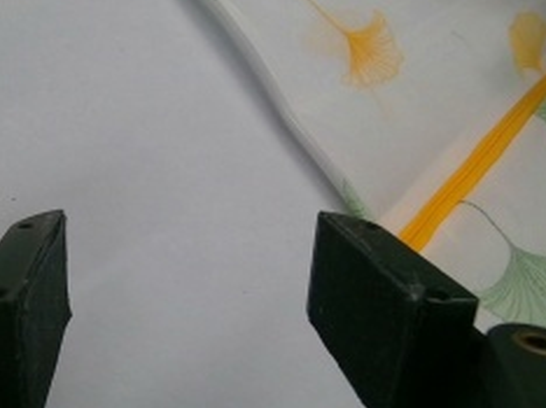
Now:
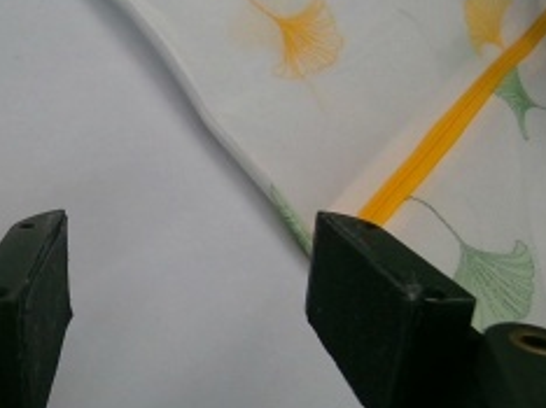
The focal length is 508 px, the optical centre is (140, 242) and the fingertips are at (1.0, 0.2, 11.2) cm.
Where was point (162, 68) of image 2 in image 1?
[247, 69]
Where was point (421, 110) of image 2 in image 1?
[471, 124]
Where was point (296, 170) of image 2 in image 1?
[366, 168]
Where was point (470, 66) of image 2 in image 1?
[513, 87]
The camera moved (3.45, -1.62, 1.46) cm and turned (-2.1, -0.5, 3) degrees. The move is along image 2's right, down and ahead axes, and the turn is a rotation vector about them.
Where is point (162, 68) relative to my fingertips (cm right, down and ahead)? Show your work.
Same point in image 1: (247, 69)
Lens distortion: small
Without the rotation = (247, 69) rotated by (2.1, 0.5, -3) degrees = (243, 42)
Shift in x = 243 − 162 = 81 px
Pixels from centre = 243 − 140 = 103 px
Depth = (focal length × move right − pixels from centre × move ahead) / shift = (508 × 3.45 − 103 × 1.46) / 81 = (1752.6 − 150.38) / 81 = 1602.22 / 81 = 19.8 cm
Right of the camera = (x − centre x) × depth / focal length = (162 − 140) × 19.8 / 508 = 0.9 cm
Down from the camera = (y − centre y) × depth / focal length = (68 − 242) × 19.8 / 508 = -6.8 cm
Offset = (right, down, depth) − fingertips = (0.9, -6.8, 19.8) − (1.0, 0.2, 11.2) = (-0.1, -7.0, 8.6) cm
Between the fingers? no
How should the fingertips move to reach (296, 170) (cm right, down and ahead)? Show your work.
Same point in image 1: (366, 168)
Lens distortion: small
Without the rotation = (366, 168) rotated by (2.1, 0.5, -3) degrees = (368, 137)
Shift in x = 368 − 296 = 72 px
Pixels from centre = 368 − 140 = 228 px
Depth = (focal length × move right − pixels from centre × move ahead) / shift = (508 × 3.45 − 228 × 1.46) / 72 = (1752.6 − 332.88) / 72 = 1419.72 / 72 = 19.7 cm
Right of the camera = (x − centre x) × depth / focal length = (296 − 140) × 19.7 / 508 = 6.0 cm
Down from the camera = (y − centre y) × depth / focal length = (170 − 242) × 19.7 / 508 = -2.8 cm
Offset = (right, down, depth) − fingertips = (6.0, -2.8, 19.7) − (1.0, 0.2, 11.2) = (5.0, -3.0, 8.5) cm
Between the fingers? no
